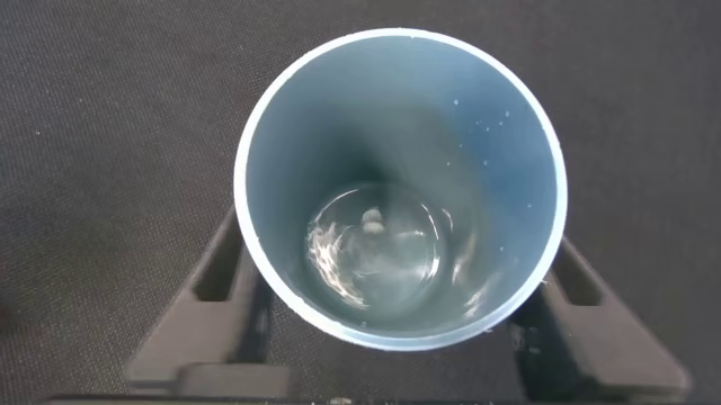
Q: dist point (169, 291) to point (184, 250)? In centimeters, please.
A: About 6.2 centimeters
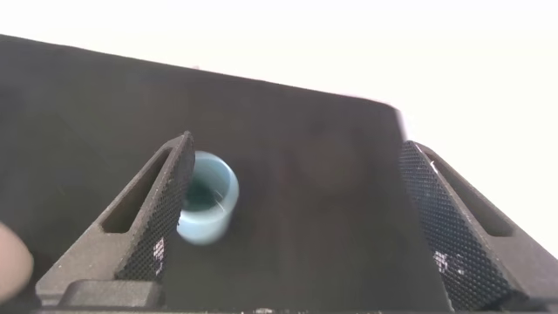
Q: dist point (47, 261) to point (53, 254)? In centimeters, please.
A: About 0.8 centimeters
